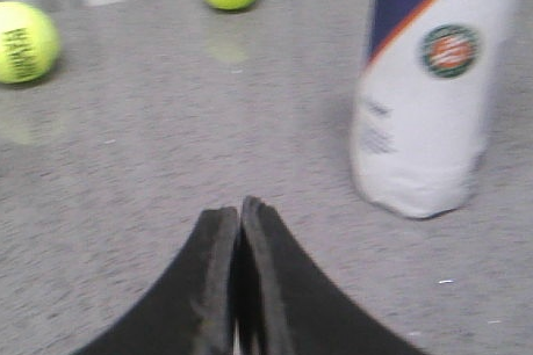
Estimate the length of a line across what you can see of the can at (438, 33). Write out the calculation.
True size ≈ 6.1 cm
Edges: (371, 24), (503, 43)
Size in the image = √((503 − 371)² + (43 − 24)²) = 133 px
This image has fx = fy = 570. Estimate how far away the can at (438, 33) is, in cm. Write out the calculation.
Depth = focal length × true size / size in the image = 570 × 6.1 / 133 = 26.1 cm
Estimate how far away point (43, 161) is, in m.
0.399
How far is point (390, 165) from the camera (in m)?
0.318
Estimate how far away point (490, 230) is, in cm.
33.1
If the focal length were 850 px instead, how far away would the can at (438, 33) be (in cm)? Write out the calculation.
Depth = focal length × true size / size in the image = 850 × 6.1 / 133 = 39.0 cm
